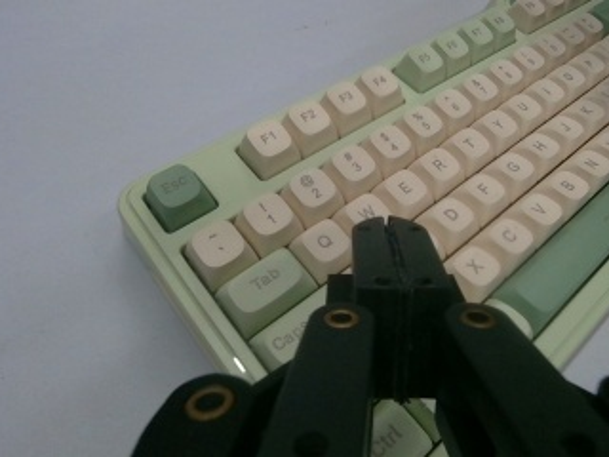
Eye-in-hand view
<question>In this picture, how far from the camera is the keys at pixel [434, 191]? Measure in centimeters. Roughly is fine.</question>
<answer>15cm</answer>
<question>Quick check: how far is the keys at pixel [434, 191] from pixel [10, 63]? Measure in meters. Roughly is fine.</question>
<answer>0.24m</answer>
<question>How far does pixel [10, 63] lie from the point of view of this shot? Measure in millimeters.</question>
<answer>242mm</answer>
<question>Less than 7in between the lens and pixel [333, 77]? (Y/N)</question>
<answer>N</answer>
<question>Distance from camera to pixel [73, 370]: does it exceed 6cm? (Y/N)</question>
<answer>Y</answer>
